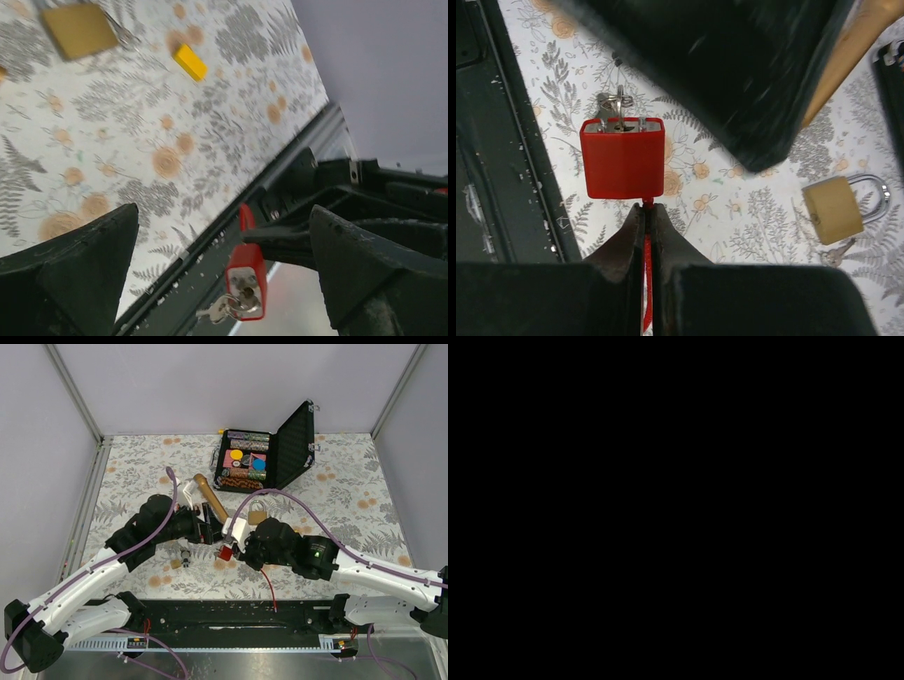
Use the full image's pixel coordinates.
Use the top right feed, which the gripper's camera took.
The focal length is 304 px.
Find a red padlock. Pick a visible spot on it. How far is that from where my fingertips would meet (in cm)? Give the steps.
Where the fingertips would meet: pixel (647, 209), depth ≈ 14.9 cm
Red padlock: pixel (622, 166), depth ≈ 12.1 cm
Forward = object depth - fingertip depth = 12.1 - 14.9 = -2.8 cm
Right of the fingertips ≈ -1.0 cm
Down from the fingertips ≈ -2.0 cm
Straight-line distance = √(forward² + right² + down²) = √((-2.8)² + (-1.0)² + (-2.0)²) = 3.6 cm
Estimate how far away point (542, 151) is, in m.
0.329
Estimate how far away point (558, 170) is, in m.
0.329
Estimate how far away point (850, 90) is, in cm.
37.1
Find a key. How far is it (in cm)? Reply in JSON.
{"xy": [619, 111], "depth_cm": 12.4}
